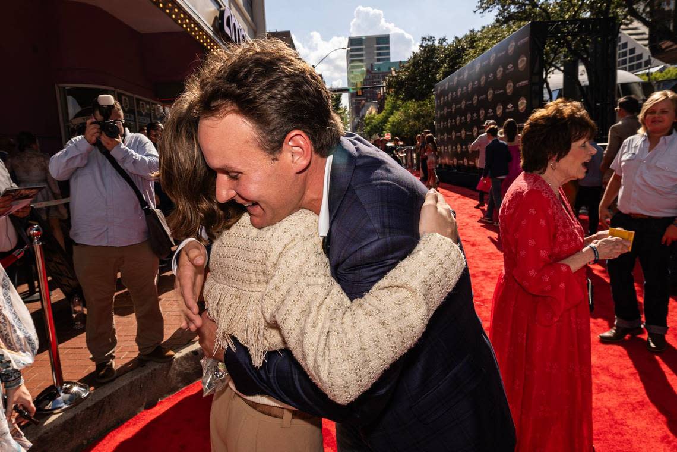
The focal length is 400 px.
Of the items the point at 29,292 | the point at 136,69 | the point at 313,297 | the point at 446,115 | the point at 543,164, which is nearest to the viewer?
the point at 313,297

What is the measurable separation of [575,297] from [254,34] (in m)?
17.5

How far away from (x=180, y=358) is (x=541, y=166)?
131 inches

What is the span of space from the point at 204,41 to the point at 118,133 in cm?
489

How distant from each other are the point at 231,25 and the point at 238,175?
10.3m

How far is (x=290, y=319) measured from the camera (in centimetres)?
95

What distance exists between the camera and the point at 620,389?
322cm

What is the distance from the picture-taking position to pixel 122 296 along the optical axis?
5566 millimetres

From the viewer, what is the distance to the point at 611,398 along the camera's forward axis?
3125 millimetres

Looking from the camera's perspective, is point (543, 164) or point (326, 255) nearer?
point (326, 255)

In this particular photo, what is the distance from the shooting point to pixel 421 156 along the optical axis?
1580 cm

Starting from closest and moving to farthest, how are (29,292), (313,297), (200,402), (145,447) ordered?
(313,297) → (145,447) → (200,402) → (29,292)

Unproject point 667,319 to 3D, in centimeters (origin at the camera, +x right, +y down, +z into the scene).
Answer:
(347, 98, 426)

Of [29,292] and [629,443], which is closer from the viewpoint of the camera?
[629,443]

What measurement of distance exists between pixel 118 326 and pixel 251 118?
14.3ft

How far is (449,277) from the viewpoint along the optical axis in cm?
98

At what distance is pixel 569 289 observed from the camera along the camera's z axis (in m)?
2.13

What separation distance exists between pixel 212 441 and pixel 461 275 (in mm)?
1169

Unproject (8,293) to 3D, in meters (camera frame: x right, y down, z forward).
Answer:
(-1.42, 0.29, 1.74)

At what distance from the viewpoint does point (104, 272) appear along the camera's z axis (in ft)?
11.0

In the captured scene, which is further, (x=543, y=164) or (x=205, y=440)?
(x=205, y=440)

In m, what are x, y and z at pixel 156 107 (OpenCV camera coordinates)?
(-4.49, -2.92, 9.98)

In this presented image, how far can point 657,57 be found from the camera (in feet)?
58.4
